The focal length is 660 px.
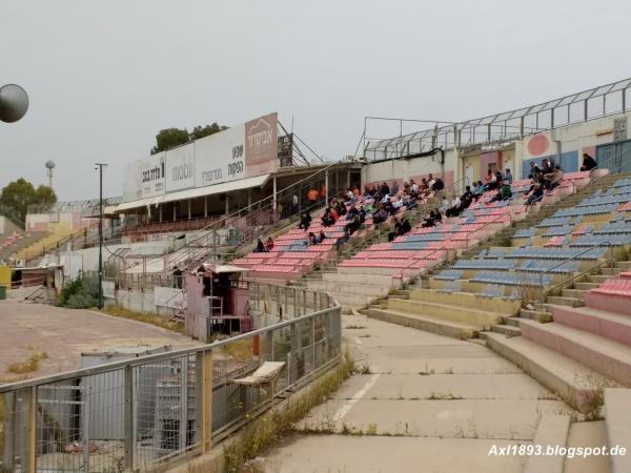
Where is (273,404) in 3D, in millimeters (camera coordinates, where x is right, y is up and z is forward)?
(-490, -1977, 7793)

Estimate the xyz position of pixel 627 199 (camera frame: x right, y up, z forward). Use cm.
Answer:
(939, 112, 1991)

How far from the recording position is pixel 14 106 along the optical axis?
22.0ft

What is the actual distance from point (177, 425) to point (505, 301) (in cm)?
1075

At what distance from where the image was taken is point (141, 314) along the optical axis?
98.8 feet

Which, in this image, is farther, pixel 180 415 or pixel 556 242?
pixel 556 242

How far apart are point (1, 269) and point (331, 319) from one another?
46.6 meters

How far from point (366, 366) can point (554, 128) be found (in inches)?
823

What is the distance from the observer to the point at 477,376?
1001 cm

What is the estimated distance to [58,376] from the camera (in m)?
4.91

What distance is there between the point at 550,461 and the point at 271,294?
47.9 ft

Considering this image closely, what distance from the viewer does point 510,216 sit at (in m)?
23.4

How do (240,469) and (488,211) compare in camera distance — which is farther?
(488,211)

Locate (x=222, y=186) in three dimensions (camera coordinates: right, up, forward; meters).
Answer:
(-6.05, 3.25, 43.00)

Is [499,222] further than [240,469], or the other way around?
[499,222]

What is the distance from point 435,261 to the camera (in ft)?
72.5

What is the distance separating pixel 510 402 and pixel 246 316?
14.7m

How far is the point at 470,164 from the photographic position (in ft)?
108

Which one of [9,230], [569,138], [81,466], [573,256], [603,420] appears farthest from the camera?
[9,230]

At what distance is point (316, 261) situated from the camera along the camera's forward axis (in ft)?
92.5

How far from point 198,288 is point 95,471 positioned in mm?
17339

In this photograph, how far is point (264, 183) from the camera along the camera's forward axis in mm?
37938

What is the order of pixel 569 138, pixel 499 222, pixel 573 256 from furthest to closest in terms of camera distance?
1. pixel 569 138
2. pixel 499 222
3. pixel 573 256
